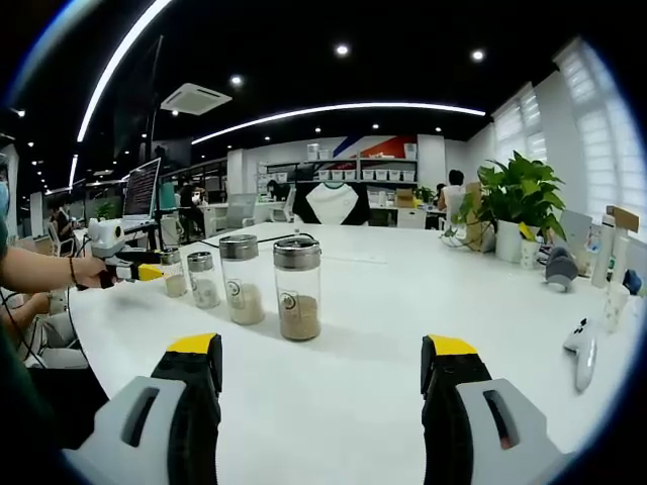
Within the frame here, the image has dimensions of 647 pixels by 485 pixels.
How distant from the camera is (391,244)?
74.7cm

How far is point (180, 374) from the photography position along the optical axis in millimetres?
61

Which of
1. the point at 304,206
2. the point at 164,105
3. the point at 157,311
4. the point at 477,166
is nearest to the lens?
the point at 157,311

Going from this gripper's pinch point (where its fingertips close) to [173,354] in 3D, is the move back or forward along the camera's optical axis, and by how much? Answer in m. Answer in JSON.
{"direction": "back", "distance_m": 0.055}

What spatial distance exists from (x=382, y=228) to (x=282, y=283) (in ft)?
3.027

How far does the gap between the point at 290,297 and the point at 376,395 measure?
140mm

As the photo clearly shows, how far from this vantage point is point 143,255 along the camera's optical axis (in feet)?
1.000

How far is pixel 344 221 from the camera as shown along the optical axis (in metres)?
1.257

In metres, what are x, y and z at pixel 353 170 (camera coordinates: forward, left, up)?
(4.949, -0.773, 1.741)

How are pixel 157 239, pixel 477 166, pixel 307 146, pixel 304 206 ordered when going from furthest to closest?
pixel 307 146 > pixel 477 166 > pixel 157 239 > pixel 304 206

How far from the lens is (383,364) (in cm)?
20.0

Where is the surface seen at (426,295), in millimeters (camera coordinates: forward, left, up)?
(352, -193, -99)

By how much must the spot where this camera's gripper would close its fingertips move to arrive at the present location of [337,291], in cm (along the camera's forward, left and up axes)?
(26.2, -1.8, -3.7)

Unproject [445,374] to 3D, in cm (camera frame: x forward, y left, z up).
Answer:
(6.4, -5.1, -5.4)

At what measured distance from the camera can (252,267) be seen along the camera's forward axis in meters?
0.267

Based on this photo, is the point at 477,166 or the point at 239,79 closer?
the point at 239,79

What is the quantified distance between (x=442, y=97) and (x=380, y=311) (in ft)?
13.657

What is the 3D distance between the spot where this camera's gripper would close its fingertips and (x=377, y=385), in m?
0.106

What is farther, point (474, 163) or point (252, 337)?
point (474, 163)

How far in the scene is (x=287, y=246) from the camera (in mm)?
231

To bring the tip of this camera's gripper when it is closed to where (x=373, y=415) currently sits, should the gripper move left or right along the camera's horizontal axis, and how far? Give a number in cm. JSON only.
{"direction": "right", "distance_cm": 3.4}

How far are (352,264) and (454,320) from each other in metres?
0.311

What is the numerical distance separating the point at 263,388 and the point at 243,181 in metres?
6.035

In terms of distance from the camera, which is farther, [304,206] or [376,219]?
[376,219]

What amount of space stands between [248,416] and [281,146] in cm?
596.2

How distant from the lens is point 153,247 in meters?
0.766

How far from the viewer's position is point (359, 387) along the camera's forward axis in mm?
171
